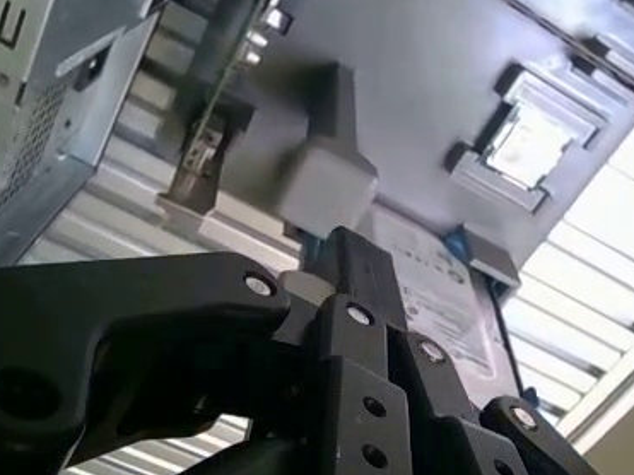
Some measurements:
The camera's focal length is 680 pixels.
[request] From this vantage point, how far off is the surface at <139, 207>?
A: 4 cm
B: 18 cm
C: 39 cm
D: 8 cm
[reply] C: 39 cm
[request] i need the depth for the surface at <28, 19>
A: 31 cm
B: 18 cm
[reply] B: 18 cm
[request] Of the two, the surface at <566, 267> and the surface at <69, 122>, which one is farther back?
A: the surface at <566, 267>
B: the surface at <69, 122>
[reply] A: the surface at <566, 267>
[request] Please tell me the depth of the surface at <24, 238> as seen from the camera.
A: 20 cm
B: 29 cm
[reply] B: 29 cm
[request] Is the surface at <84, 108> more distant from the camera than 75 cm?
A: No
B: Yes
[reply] A: No
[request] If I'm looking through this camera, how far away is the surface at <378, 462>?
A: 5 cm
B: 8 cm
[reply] B: 8 cm
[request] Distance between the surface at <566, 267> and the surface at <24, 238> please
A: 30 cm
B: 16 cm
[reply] A: 30 cm
